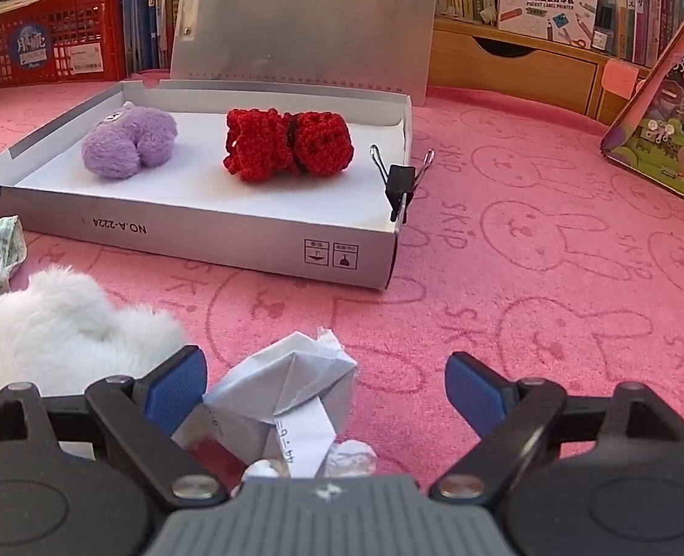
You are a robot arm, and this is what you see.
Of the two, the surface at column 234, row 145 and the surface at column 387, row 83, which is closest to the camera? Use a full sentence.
Of the surface at column 234, row 145 and the surface at column 387, row 83, the camera is closer to the surface at column 234, row 145.

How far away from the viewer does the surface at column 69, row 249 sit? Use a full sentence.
The surface at column 69, row 249 has a depth from the camera of 0.241 m.

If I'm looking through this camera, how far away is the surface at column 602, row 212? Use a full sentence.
The range from the camera to the surface at column 602, row 212 is 0.313 m.

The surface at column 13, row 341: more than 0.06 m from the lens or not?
Yes

